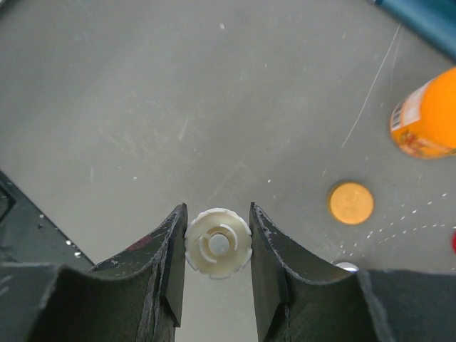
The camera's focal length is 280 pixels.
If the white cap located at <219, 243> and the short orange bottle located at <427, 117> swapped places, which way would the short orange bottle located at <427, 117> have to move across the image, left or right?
left

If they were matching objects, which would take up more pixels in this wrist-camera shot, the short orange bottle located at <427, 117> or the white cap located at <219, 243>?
the white cap

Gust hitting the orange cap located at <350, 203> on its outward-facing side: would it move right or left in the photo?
left

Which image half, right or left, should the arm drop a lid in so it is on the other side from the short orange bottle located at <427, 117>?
left

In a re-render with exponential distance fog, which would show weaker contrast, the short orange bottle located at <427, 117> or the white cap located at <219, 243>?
the short orange bottle

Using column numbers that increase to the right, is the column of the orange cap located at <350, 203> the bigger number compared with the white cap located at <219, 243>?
yes

